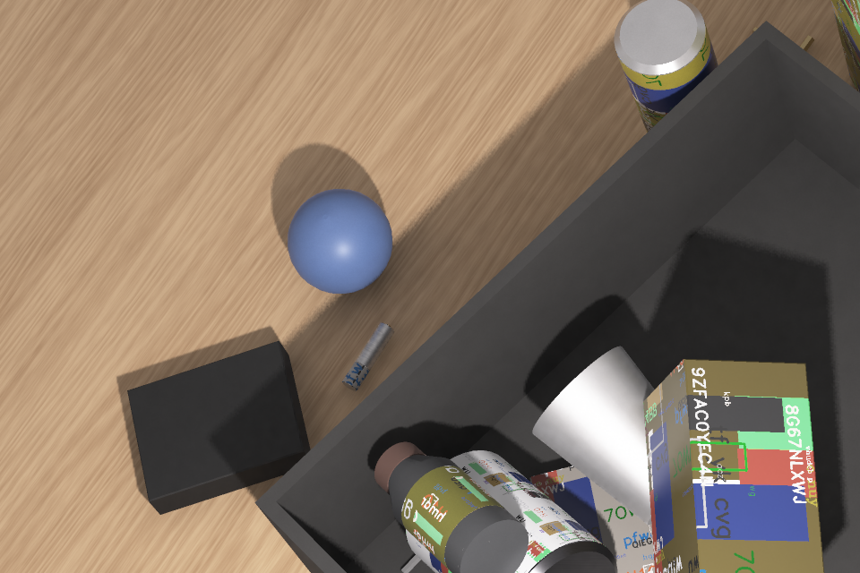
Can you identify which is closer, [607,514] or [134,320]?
[607,514]

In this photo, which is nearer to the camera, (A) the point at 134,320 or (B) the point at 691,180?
(B) the point at 691,180

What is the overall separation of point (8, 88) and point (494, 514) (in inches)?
21.69

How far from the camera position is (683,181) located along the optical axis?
169.7cm

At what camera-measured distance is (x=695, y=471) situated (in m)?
1.53

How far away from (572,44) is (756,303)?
22.5cm

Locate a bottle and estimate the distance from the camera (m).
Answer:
[451, 512], 1.560 m

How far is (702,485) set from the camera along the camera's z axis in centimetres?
152.5

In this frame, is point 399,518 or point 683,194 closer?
point 399,518

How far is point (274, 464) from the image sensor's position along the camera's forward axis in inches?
68.26

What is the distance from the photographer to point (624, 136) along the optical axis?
5.888 ft

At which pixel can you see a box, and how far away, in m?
(219, 427), 1.749 m

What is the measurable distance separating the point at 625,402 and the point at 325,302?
256 millimetres

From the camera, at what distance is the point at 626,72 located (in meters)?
1.67

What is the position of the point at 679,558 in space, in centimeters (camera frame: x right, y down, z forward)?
(13.2, 14.4, 154.2)

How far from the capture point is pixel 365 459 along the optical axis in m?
1.65

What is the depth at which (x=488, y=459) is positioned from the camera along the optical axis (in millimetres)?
1647

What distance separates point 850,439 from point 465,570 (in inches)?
10.08

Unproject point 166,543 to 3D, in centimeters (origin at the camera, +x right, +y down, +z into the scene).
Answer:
(-15.8, 15.4, 174.9)
